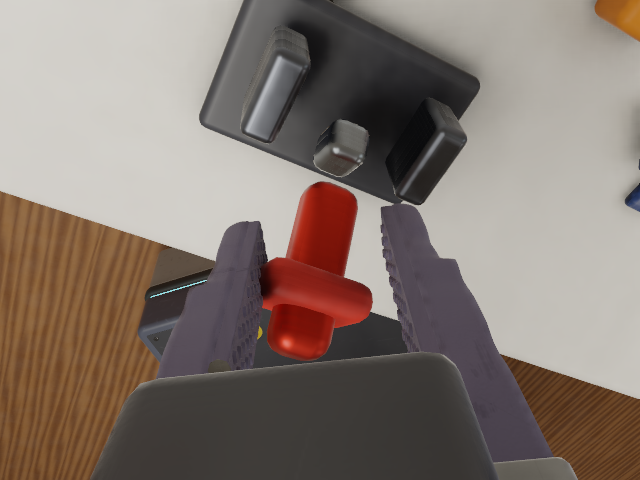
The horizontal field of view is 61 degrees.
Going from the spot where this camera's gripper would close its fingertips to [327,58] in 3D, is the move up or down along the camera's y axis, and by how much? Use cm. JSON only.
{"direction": "up", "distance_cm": 6.2}

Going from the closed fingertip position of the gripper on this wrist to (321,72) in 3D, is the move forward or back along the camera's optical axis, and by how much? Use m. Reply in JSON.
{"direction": "forward", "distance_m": 0.020}

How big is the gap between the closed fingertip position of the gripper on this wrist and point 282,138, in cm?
5.3

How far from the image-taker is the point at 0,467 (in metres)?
1.637

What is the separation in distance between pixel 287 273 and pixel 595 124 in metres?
0.154

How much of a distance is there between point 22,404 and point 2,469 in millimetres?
351

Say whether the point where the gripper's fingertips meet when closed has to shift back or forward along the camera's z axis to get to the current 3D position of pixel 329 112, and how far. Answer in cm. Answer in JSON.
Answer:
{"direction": "forward", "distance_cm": 3.0}

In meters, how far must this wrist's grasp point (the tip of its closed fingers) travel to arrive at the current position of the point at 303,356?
0.038

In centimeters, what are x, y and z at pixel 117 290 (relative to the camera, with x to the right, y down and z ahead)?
(-46.4, 11.6, 123.6)

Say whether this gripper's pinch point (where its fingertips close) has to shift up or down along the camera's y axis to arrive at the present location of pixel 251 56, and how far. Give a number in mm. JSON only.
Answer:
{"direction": "up", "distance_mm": 62}

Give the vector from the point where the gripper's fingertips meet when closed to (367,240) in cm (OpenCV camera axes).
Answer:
(2.1, 0.1, 8.2)

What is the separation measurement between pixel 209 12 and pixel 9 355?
4.659 feet

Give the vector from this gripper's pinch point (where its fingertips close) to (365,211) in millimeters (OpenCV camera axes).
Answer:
(19, -12, 72)

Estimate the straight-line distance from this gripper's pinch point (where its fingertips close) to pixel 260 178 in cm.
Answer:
6.9

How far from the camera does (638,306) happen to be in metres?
0.289

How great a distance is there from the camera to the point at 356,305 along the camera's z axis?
152 mm

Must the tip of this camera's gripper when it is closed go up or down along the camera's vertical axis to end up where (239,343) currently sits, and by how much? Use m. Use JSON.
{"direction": "down", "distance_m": 0.023}

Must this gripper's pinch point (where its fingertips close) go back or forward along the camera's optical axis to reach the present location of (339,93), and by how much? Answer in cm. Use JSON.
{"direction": "forward", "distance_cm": 2.5}

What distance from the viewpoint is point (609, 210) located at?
0.815ft

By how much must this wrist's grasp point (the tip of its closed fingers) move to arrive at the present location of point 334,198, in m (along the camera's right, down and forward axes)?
(0.003, -0.012, -0.005)
